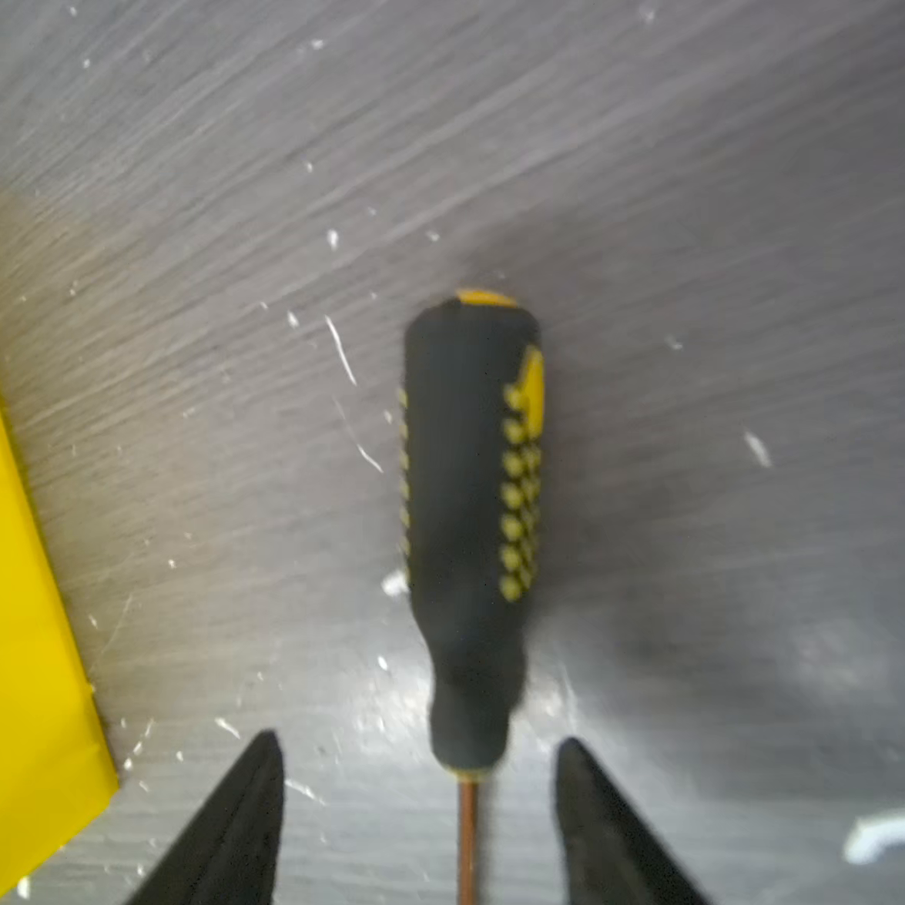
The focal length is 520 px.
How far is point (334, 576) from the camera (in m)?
0.136
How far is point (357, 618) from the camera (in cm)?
13.5
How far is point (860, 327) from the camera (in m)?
0.086
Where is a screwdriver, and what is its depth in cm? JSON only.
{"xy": [472, 396], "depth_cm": 8.9}
